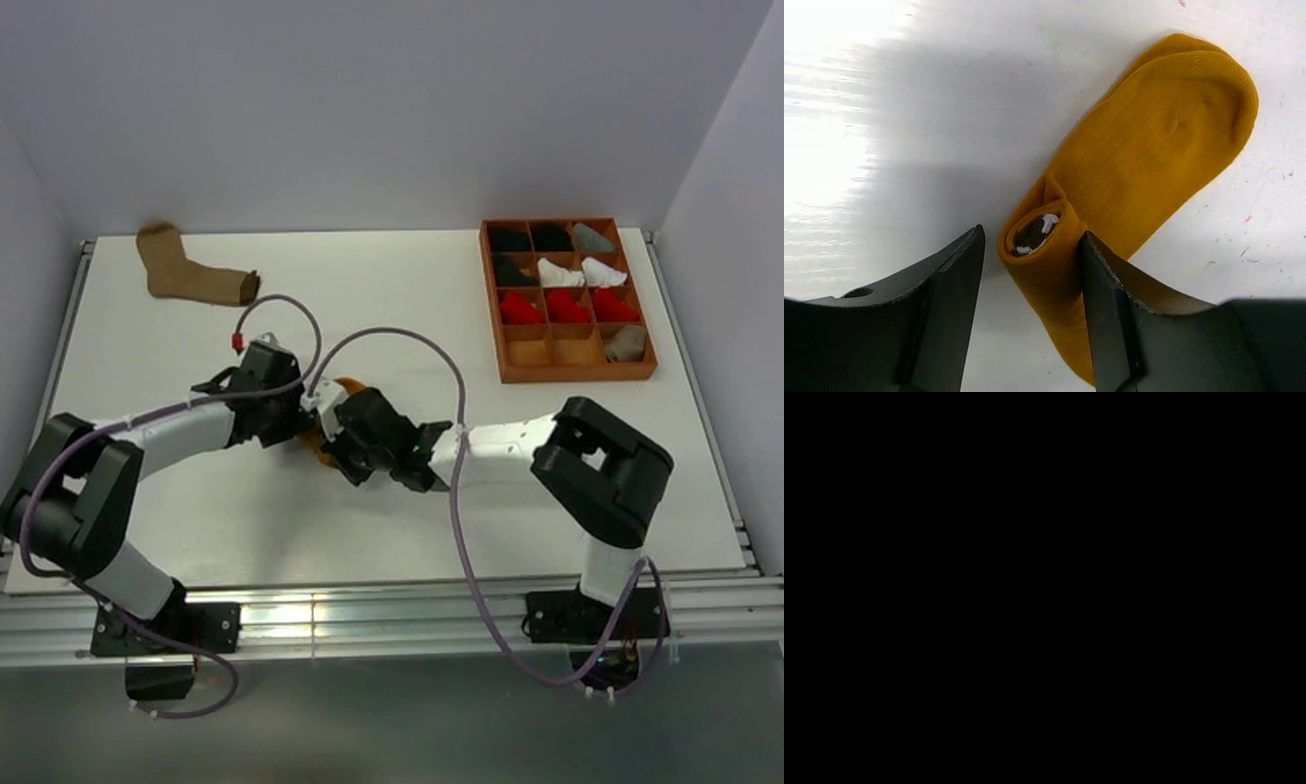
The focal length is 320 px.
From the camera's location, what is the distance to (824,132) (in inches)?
4.64

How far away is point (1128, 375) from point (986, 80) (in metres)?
0.114

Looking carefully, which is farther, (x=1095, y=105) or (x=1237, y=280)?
(x=1237, y=280)

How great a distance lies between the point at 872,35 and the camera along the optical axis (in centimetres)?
11.2

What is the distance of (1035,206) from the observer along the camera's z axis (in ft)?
0.501

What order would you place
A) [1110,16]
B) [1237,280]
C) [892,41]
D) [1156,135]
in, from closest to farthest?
[892,41] < [1110,16] < [1156,135] < [1237,280]

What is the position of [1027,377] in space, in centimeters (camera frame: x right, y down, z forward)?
(-1.0, 11.5, 20.3)

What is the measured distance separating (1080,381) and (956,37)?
0.222 metres

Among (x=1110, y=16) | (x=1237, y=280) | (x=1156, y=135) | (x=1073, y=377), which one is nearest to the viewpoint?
(x=1110, y=16)

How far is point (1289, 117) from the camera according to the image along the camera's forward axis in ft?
0.638

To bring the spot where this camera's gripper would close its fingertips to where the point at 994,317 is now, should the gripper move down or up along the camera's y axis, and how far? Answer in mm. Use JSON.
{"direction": "down", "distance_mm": 48}

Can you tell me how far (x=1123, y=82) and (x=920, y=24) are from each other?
0.089 m

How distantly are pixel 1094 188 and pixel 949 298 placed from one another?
0.090 m

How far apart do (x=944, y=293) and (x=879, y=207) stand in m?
0.063

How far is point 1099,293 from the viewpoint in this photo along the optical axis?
0.318 ft

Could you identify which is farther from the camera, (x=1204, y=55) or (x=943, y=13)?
(x=1204, y=55)

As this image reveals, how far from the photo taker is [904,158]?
0.428 ft

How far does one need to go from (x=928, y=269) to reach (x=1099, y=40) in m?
0.117

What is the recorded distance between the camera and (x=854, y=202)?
0.428 feet

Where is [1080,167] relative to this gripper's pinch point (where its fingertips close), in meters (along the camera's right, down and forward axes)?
(0.024, -0.032, 0.006)

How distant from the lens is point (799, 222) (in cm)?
12.6

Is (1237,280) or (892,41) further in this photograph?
(1237,280)

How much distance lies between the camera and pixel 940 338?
0.090 meters

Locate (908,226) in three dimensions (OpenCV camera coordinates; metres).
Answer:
(-0.060, 0.013, 0.142)

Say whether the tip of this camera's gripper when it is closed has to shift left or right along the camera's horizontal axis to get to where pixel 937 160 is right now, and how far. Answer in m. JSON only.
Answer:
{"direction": "left", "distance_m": 0.039}

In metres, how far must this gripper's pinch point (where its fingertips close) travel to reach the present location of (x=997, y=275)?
0.034

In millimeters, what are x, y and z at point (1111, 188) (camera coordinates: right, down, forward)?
(35, -5, 164)
